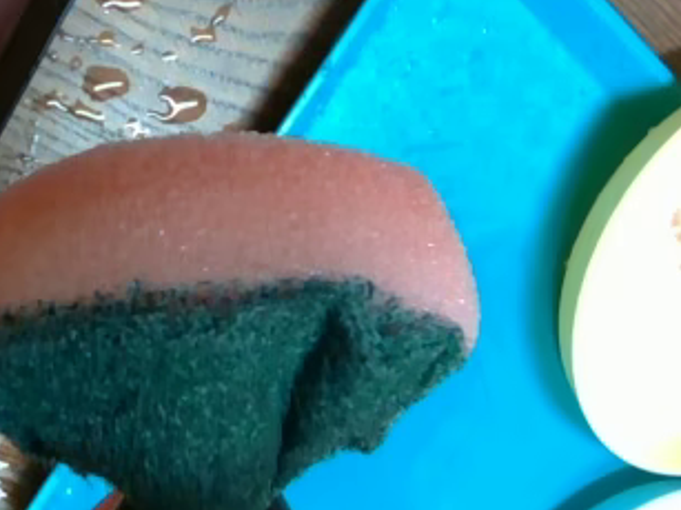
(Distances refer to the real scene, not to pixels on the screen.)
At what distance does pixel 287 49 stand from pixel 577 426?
225 mm

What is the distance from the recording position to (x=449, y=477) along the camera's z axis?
1.084 ft

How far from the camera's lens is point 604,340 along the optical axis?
13.39 inches

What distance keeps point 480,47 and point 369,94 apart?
0.161ft

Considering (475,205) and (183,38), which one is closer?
(183,38)

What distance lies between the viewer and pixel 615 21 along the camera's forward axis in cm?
28.7

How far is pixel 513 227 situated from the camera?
31.0cm

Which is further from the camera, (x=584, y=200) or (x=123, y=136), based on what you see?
(x=584, y=200)

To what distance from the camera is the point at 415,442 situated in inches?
12.43

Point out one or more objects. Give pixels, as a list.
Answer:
- sponge (220,284)

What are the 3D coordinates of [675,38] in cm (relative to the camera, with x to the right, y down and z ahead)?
(13.7, -9.0, 32.8)

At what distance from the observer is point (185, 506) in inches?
2.52

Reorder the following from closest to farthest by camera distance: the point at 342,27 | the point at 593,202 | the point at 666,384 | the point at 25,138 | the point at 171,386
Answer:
the point at 171,386 → the point at 25,138 → the point at 342,27 → the point at 593,202 → the point at 666,384

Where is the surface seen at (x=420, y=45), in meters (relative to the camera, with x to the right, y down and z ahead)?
(0.028, -0.075, 0.267)

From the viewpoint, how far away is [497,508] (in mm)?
350

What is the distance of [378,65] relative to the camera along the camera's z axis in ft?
0.856

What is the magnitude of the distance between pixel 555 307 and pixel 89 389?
0.295 metres
